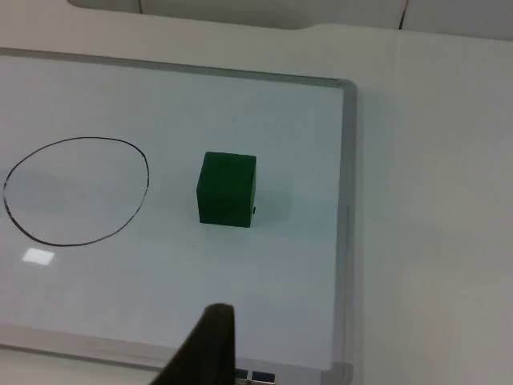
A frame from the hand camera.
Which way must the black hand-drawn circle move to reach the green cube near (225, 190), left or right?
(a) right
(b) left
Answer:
a
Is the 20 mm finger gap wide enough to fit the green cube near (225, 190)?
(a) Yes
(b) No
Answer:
b
